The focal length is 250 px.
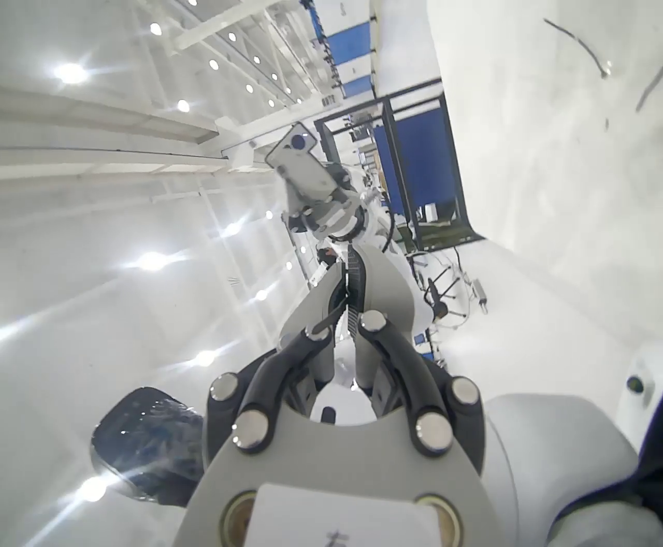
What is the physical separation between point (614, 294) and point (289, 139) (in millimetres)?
426

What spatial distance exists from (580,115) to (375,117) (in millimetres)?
1443

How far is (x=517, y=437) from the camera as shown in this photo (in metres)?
0.356

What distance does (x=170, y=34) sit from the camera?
349.5 cm

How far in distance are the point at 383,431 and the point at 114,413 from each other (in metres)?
0.607

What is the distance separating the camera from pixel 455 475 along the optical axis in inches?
2.00

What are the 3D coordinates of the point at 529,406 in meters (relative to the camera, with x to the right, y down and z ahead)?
(0.317, 0.243, 0.405)

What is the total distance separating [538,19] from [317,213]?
1.151ft

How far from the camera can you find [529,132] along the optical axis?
0.353 metres

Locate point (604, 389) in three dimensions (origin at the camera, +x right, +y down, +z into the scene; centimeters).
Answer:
(133.6, 64.6, 117.2)

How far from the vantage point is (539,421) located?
36.9cm

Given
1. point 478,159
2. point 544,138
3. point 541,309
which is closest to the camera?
point 544,138

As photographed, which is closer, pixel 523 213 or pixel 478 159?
pixel 523 213

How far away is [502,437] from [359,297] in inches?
16.76

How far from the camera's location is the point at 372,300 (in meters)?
0.105

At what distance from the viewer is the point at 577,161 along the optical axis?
28.1 cm

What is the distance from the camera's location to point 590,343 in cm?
122.4

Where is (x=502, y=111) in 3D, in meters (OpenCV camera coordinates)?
(0.271, -0.257, 0.408)

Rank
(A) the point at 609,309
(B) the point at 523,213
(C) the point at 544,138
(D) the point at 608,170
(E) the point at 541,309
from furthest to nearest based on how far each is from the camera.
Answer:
(E) the point at 541,309 > (B) the point at 523,213 > (C) the point at 544,138 > (A) the point at 609,309 > (D) the point at 608,170

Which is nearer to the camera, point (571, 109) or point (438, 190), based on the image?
point (571, 109)

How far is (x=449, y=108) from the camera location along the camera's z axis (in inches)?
24.87

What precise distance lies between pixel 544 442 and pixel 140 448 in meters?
0.646

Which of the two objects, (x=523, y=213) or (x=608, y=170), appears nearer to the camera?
(x=608, y=170)
